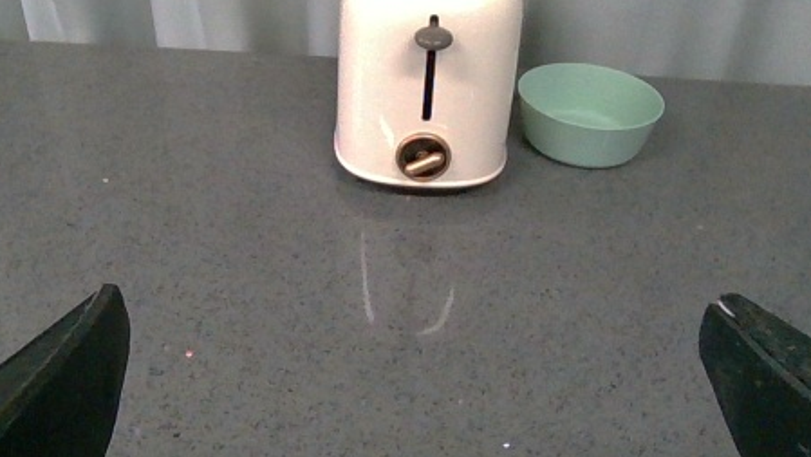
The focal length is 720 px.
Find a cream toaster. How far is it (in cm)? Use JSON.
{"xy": [427, 53], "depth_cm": 48.1}
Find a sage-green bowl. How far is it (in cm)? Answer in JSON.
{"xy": [584, 134], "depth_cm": 56.9}
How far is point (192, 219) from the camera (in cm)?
53.2
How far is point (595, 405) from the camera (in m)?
0.389
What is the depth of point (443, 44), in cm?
46.3
